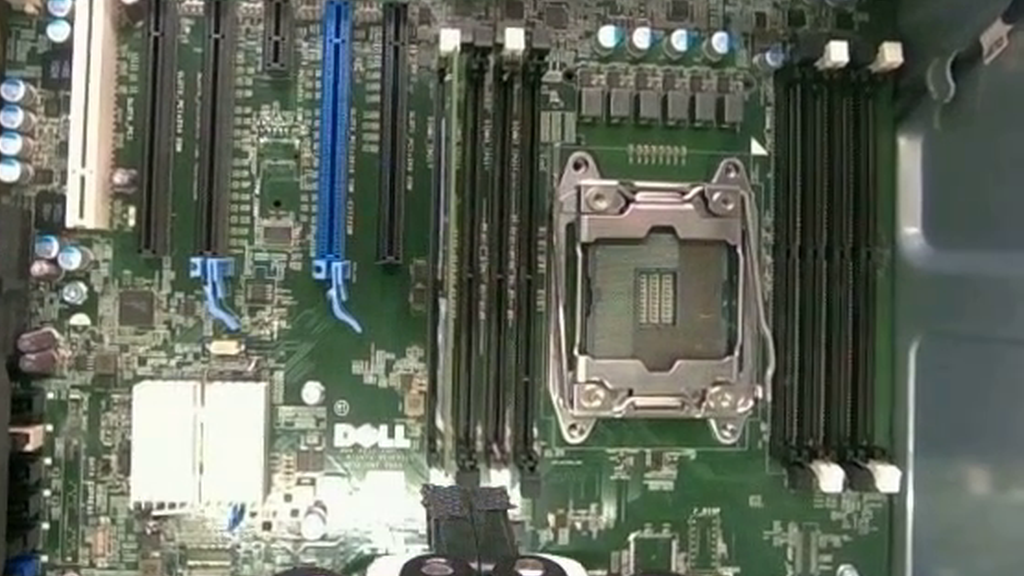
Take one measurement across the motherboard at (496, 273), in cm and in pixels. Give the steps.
Actual size ≈ 30.4 cm
Endpoints: (32, 277), (889, 271)
Size in the image = √((889 − 32)² + (277 − 271)²) = 857 px
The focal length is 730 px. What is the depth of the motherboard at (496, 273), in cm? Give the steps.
Distance from the camera = focal length × actual size / size in the image = 730 × 30.4 / 857 = 25.9 cm
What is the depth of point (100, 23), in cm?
24.0
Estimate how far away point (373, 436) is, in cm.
25.5
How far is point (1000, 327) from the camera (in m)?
0.224
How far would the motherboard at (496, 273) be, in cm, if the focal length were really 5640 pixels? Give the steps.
Distance from the camera = focal length × actual size / size in the image = 5640 × 30.4 / 857 = 200.1 cm
